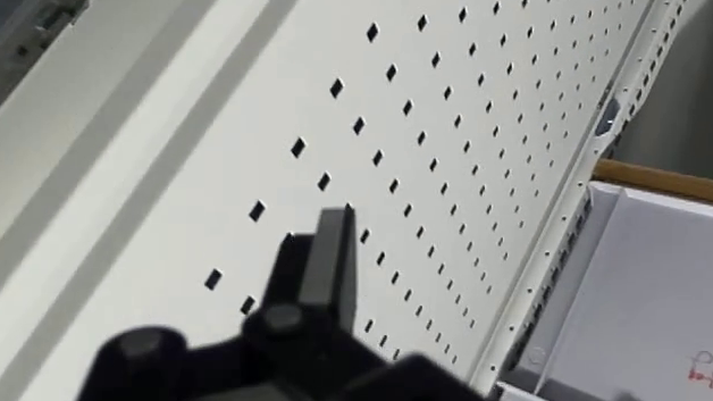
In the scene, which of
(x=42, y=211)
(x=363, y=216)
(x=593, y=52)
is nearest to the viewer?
(x=42, y=211)

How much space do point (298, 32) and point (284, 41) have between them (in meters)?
0.011

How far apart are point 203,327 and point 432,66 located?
0.705 feet

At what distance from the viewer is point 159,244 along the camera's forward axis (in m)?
0.332

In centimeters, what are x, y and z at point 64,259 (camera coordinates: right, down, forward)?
(-10.7, 2.1, 29.7)

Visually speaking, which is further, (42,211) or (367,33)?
(367,33)

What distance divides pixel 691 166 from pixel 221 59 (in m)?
1.142

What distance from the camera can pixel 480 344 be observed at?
81.8 centimetres

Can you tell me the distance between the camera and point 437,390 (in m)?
0.097

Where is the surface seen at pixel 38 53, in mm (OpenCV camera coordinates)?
(-981, -458, 2454)

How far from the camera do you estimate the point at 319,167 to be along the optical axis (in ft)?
1.363

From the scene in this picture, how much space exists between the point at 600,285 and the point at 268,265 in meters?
0.554

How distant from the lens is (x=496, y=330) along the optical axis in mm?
852

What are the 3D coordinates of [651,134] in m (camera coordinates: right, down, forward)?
(0.431, -0.096, 1.105)

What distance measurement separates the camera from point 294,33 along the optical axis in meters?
0.354

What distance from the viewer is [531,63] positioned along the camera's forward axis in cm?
64.7

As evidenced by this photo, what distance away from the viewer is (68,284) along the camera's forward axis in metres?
0.305

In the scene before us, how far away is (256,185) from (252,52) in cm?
6.7

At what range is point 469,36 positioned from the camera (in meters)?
0.516

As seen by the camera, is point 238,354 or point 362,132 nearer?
point 238,354

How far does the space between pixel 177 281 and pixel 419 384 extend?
0.877 ft

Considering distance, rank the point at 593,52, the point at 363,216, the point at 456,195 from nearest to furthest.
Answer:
the point at 363,216 < the point at 456,195 < the point at 593,52

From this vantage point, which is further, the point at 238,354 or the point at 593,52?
the point at 593,52
